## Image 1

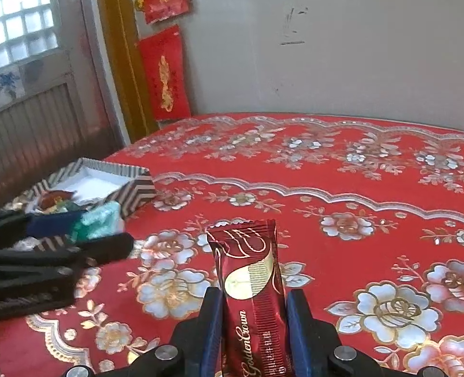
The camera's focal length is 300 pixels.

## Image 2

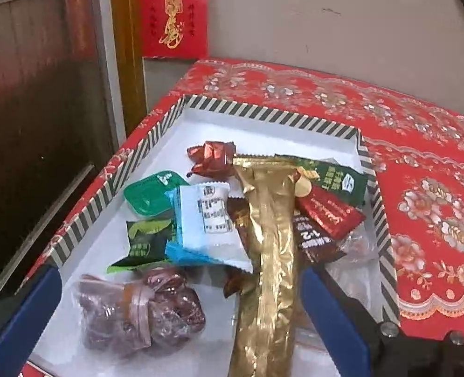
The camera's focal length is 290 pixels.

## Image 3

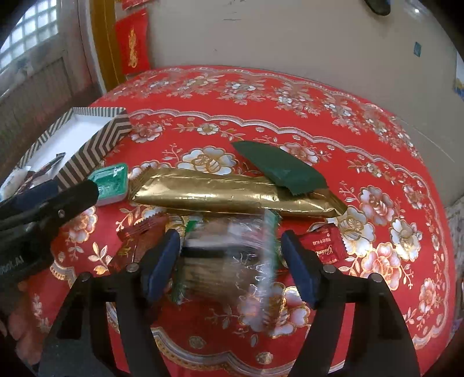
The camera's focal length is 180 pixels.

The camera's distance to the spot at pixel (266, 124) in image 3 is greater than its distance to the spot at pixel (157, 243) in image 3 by 14.1 centimeters.
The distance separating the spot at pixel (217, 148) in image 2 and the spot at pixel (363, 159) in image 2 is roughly 16.1 centimeters.
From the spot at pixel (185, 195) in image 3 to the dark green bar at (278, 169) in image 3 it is 7.5 centimeters.
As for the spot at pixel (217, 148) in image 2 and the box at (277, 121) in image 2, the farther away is the box at (277, 121) in image 2.
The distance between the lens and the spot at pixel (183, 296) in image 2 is 14.9 centimeters.
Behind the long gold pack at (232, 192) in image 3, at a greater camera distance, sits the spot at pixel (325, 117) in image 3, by 12.8 centimeters.
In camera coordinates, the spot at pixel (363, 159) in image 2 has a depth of 29.0 centimeters.
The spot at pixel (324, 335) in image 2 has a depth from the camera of 8.6 centimeters.
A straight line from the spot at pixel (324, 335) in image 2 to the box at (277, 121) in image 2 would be 28.0 centimeters long.
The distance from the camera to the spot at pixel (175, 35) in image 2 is 59.9 centimeters.
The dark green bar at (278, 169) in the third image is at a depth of 13.9 centimeters.
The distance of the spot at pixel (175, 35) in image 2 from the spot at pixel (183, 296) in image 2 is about 62.3 centimeters.
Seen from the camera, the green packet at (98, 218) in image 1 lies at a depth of 19.3 centimeters.
